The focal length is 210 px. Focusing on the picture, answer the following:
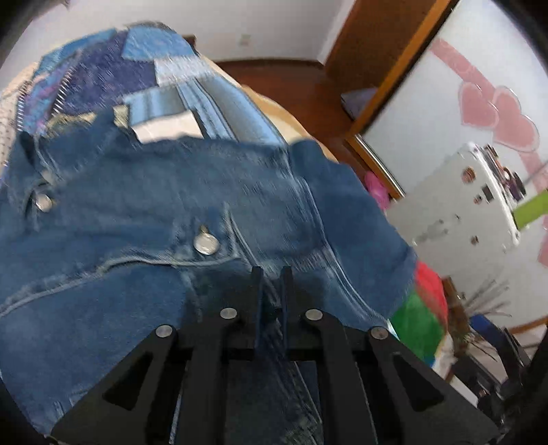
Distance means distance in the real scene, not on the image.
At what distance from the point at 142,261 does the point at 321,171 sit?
17.8 cm

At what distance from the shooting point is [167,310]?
0.394ft

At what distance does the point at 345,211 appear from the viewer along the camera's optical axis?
192 millimetres

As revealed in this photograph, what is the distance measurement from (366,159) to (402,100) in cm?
40.9

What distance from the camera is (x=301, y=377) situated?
122mm

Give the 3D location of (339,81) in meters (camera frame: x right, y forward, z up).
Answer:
(0.603, 1.547, 1.276)

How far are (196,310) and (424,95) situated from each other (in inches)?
43.20

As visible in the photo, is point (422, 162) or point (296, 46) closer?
point (422, 162)

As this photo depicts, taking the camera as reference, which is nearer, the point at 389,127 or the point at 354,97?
the point at 389,127

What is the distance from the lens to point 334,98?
1.427m

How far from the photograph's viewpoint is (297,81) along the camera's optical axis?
4.607 feet

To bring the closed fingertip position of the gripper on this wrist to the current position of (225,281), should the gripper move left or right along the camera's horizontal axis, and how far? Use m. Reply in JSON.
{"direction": "left", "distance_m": 0.034}

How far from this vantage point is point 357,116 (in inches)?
47.93

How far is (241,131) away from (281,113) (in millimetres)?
85

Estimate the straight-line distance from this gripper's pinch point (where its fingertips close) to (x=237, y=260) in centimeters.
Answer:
3.4

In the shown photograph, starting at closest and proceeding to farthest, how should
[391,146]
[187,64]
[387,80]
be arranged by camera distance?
[187,64], [387,80], [391,146]

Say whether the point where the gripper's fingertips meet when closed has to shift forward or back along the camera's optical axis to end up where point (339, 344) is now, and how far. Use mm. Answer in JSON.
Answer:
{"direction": "back", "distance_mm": 68}

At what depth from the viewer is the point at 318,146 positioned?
7.94 inches

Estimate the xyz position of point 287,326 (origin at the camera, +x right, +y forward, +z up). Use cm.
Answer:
(0.6, 7.9, -4.3)

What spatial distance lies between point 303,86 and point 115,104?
4.996 ft

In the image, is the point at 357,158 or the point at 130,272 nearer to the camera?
the point at 130,272

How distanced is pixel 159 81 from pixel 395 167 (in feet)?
3.666

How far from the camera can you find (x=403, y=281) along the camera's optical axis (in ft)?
0.641

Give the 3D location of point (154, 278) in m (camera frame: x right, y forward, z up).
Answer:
(-0.087, 0.131, -0.042)

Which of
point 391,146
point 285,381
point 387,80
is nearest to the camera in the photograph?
point 285,381

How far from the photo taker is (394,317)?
171mm

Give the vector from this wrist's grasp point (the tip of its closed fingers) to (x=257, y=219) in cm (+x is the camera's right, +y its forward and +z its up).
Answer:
(-1.3, 3.8, 3.6)
